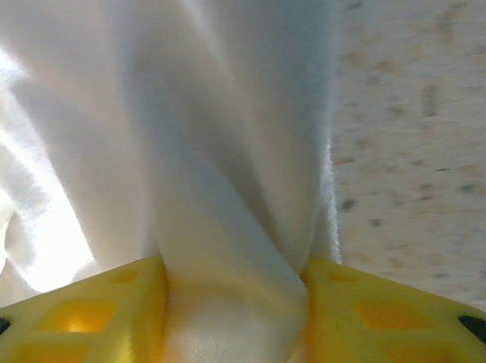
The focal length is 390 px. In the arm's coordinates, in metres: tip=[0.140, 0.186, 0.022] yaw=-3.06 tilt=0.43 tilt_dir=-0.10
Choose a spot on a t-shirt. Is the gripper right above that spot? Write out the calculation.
T-shirt: pixel (202, 88)
Spot straight below the gripper: (229, 277)
Gap right in the picture ~ -0.011 m
Gap up in the picture ~ 0.043 m
Picture right, in the arm's axes = (cos(yaw), sin(yaw)) = (cos(-3.06), sin(-3.06)) = (-0.997, -0.082)
Picture up, in the arm's axes = (-sin(yaw), cos(yaw)) = (0.082, -0.997)
Move = gap right * picture right + gap up * picture up = -0.011 * (-0.997, -0.082) + 0.043 * (0.082, -0.997) = (0.014, -0.042) m
Target = tip + move = (0.140, 0.186) + (0.014, -0.042) = (0.154, 0.144) m
Length of the move = sqrt(0.014**2 + (-0.042)**2) = 0.044 m
Lined up (within 0.02 m)? 0.044 >= 0.02, so no
